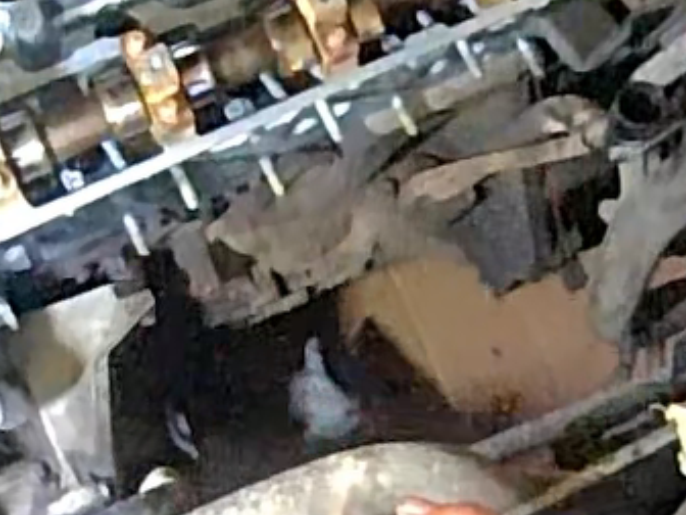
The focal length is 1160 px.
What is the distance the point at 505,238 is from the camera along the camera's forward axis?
0.940 metres

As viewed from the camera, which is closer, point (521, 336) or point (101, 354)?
point (101, 354)

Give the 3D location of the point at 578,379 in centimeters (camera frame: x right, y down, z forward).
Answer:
(26.3, 13.6, 133.3)

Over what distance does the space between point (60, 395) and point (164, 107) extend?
0.233 m

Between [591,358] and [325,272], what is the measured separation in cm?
49.2

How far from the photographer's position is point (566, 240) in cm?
94.2

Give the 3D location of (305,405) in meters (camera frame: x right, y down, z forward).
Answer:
(-0.036, 0.138, 1.082)

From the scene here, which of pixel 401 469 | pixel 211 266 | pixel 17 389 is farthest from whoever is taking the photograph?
pixel 211 266

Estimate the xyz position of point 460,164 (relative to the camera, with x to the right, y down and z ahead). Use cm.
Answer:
(8.2, -6.5, 81.9)

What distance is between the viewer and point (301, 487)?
1.888 feet

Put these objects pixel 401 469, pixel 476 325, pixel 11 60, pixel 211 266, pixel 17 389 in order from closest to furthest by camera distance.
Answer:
pixel 401 469
pixel 11 60
pixel 17 389
pixel 211 266
pixel 476 325

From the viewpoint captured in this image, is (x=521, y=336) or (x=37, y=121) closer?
(x=37, y=121)

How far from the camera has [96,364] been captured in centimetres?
72.8

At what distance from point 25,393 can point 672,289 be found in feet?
1.917

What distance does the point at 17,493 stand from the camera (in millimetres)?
700

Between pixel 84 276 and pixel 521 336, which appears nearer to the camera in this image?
pixel 84 276

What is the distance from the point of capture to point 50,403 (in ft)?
2.324

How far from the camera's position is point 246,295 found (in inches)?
36.12

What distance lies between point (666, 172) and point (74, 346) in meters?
0.402

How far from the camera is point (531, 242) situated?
939 mm

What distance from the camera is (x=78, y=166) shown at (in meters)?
0.598

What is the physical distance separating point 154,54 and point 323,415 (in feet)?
1.897

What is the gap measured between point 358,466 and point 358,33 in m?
0.218
